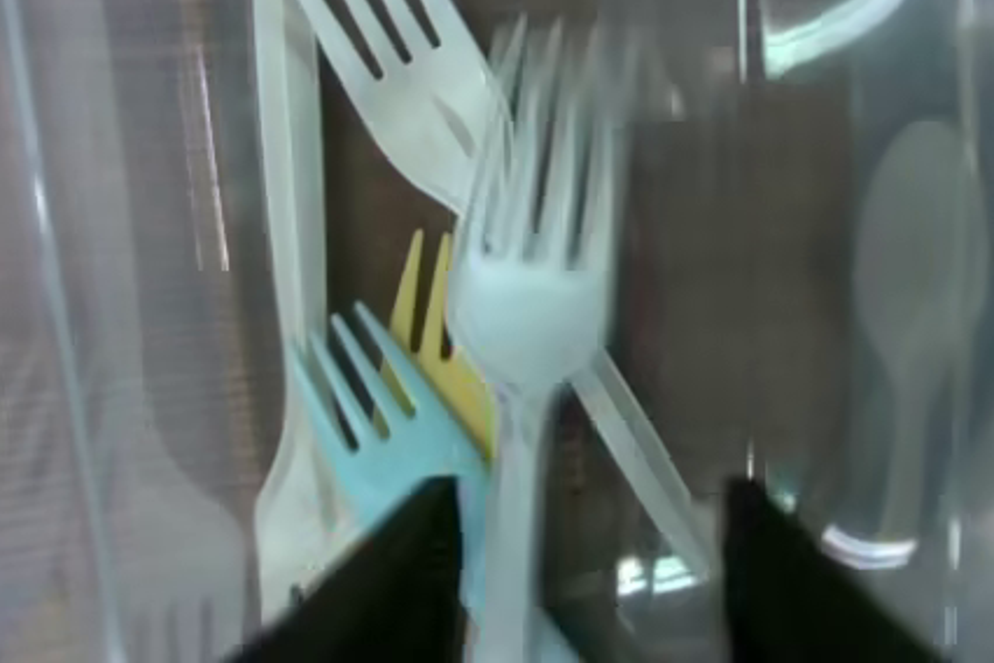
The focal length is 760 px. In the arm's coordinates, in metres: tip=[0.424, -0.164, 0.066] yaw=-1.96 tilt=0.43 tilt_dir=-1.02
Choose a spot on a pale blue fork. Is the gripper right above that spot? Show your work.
Pale blue fork: pixel (423, 451)
Where the gripper would land: (517, 381)
Offset right in the image ≈ -0.019 m
Offset up in the image ≈ -0.013 m
Image right, in the arm's axes = (cos(yaw), sin(yaw)) = (cos(-1.96), sin(-1.96)) = (-0.379, -0.925)
Image up, in the arm's axes = (-sin(yaw), cos(yaw)) = (0.925, -0.379)
Move = offset right × image right + offset up × image up = -0.019 × (-0.379, -0.925) + (-0.013) × (0.925, -0.379) = (-0.005, 0.023) m
Target = tip + move = (0.424, -0.164) + (-0.005, 0.023) = (0.419, -0.141) m
Length of the move = √((-0.005)² + 0.023²) = 0.024 m
Lined up (within 0.02 m)? 0.024 ≥ 0.02, so no
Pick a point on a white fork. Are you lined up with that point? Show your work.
White fork: pixel (423, 94)
Where the gripper would land: (517, 381)
Offset right in the image ≈ -0.017 m
Offset up in the image ≈ 0.057 m
Image right, in the arm's axes = (cos(yaw), sin(yaw)) = (cos(-1.96), sin(-1.96)) = (-0.379, -0.925)
Image up, in the arm's axes = (-sin(yaw), cos(yaw)) = (0.925, -0.379)
Move = offset right × image right + offset up × image up = -0.017 × (-0.379, -0.925) + 0.057 × (0.925, -0.379) = (0.059, -0.006) m
Target = tip + move = (0.424, -0.164) + (0.059, -0.006) = (0.483, -0.170) m
Length of the move = √(0.059² + (-0.006)²) = 0.059 m
Lined up (within 0.02 m)? 0.059 ≥ 0.02, so no
